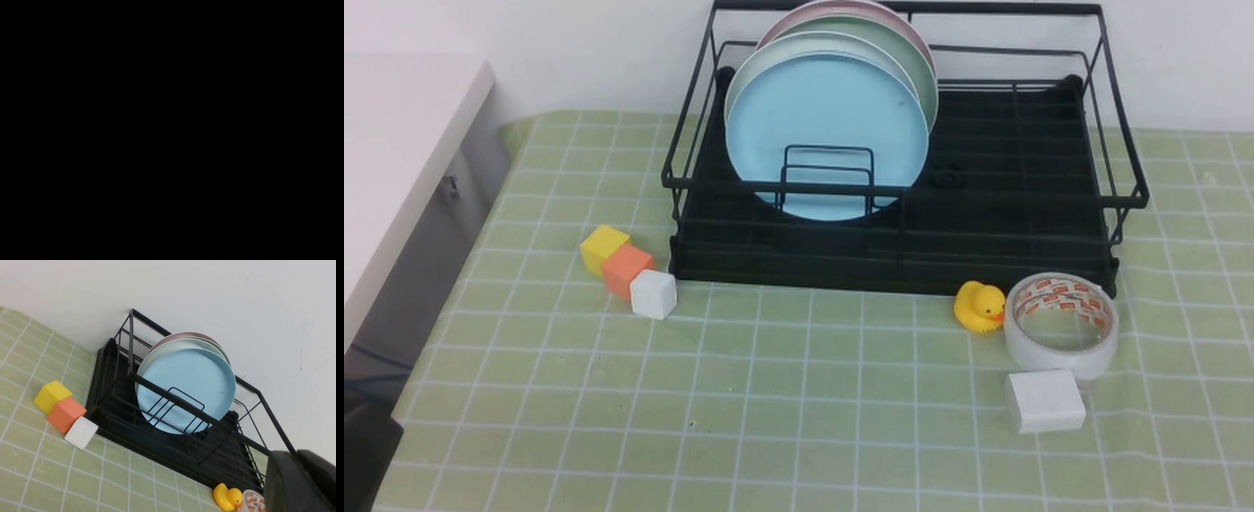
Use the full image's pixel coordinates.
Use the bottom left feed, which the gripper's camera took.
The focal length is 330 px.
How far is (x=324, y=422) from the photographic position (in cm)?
94.2

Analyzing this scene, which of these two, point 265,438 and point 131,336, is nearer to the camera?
point 131,336

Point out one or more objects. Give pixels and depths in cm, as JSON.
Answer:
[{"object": "rack", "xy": [119, 420], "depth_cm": 57.5}]

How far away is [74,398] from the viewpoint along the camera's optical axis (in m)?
0.593

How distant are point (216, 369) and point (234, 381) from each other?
0.045 metres

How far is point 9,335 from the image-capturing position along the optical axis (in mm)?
618

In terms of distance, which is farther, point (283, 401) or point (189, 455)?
point (283, 401)

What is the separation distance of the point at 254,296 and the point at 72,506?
57.2 centimetres

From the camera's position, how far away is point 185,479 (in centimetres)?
61.5

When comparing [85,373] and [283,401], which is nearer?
[85,373]

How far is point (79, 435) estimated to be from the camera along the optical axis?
0.493 meters

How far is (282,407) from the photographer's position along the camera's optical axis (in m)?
0.904

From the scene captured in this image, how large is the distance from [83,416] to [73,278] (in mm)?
332

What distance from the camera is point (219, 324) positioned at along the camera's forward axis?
0.766m

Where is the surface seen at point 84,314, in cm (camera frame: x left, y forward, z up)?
(18.4, 72.6, 15.8)

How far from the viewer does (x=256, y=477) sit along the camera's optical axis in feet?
2.479

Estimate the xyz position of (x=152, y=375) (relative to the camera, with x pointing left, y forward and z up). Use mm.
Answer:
(30, 639, 20)

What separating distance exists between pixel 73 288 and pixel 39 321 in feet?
0.354
